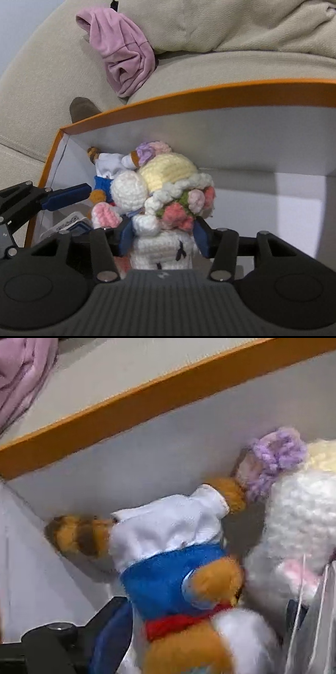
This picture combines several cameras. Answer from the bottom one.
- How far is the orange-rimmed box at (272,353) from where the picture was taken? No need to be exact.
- 150 millimetres
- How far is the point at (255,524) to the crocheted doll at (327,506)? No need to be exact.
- 79 millimetres
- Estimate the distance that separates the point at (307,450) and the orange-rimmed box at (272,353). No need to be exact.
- 45 millimetres
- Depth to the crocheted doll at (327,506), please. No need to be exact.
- 150 millimetres
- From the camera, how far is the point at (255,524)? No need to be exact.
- 227 millimetres
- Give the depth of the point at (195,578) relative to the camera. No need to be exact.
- 145 millimetres
